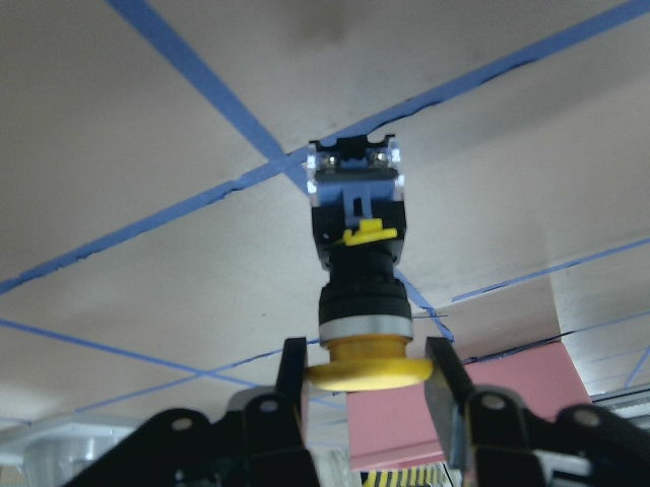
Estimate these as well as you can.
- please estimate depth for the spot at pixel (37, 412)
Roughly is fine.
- 20 inches
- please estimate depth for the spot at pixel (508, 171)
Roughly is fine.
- 9 inches
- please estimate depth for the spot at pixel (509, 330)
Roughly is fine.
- 18 inches
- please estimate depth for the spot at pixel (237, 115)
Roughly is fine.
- 7 inches
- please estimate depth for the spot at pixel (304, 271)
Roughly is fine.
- 12 inches
